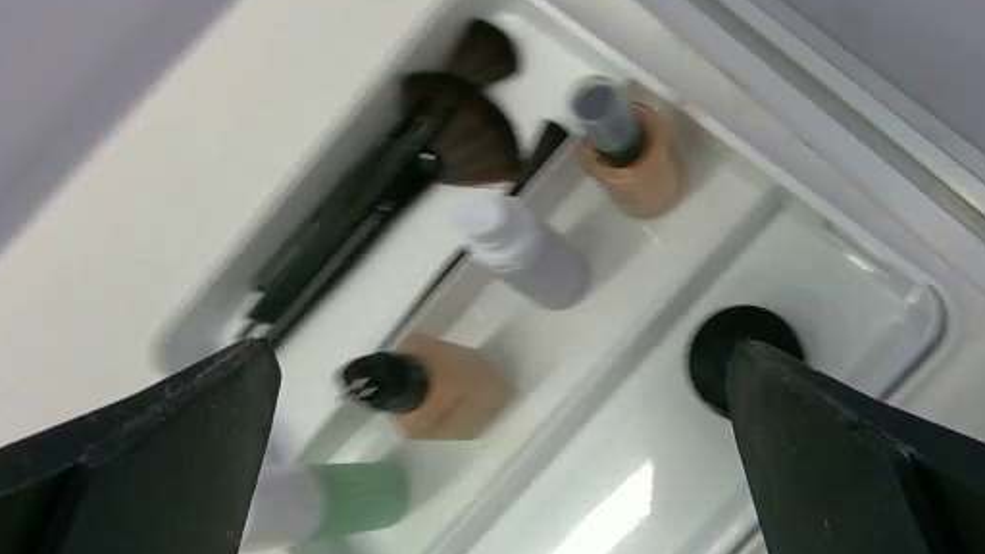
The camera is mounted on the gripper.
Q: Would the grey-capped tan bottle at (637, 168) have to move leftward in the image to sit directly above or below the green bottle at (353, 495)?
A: Yes.
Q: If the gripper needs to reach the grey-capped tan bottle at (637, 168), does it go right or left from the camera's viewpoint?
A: Right.
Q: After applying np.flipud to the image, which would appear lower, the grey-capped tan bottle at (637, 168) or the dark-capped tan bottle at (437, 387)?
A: The grey-capped tan bottle.
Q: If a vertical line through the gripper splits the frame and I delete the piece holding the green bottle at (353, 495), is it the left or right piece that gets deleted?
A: Left.
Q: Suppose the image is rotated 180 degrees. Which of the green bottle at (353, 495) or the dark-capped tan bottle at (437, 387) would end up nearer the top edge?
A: The green bottle.
